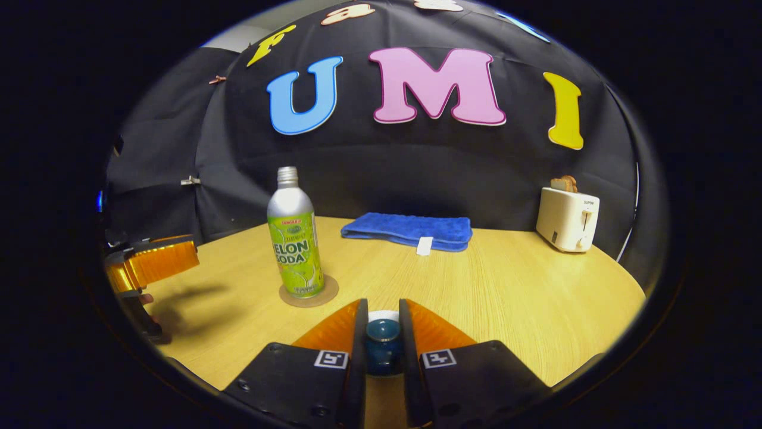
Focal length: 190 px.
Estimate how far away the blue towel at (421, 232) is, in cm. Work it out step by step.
Actual size ≈ 35.9 cm
Edges: (342, 228), (471, 235)
Size in pixels = √((471 - 342)² + (235 - 228)²) = 129 px
Depth = focal length × actual size / size in pixels = 190 × 35.9 / 129 = 52.9 cm
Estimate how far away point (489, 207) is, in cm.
52.5
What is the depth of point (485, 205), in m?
0.527
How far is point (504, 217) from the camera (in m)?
0.522
